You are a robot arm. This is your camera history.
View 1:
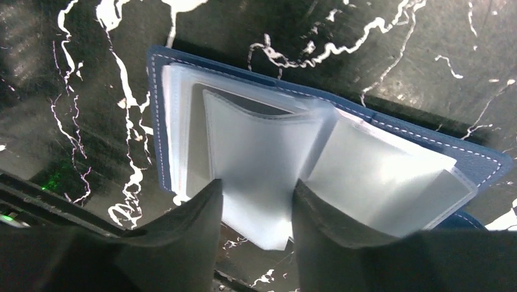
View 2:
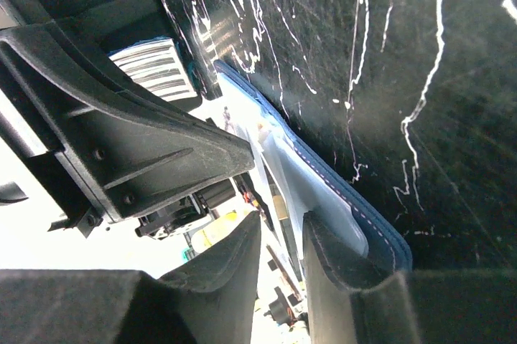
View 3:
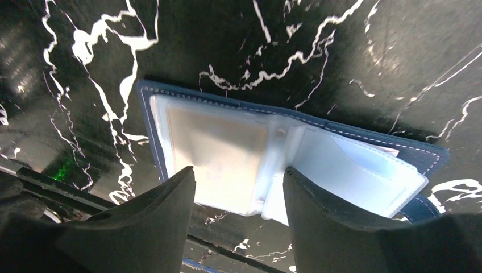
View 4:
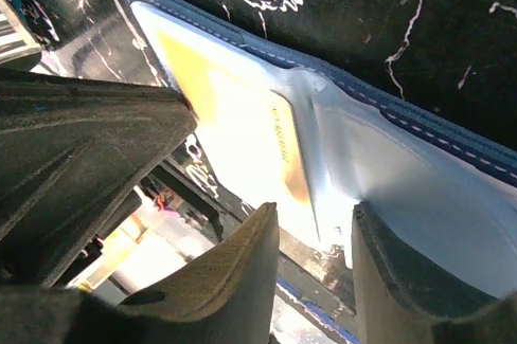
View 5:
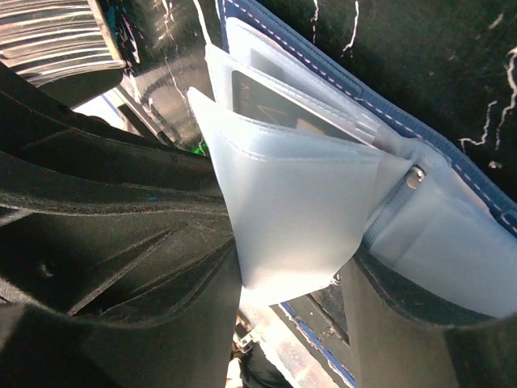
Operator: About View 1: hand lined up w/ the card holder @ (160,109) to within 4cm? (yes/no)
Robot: no
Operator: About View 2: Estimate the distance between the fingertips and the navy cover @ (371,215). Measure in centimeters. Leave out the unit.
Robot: 6.2
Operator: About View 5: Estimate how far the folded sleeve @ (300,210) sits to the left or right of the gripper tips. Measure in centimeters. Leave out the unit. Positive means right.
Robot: 0.3
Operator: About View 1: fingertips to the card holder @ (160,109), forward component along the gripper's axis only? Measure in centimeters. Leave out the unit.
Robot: 2.2
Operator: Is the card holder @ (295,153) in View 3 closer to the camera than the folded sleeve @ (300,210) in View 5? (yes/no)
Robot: no
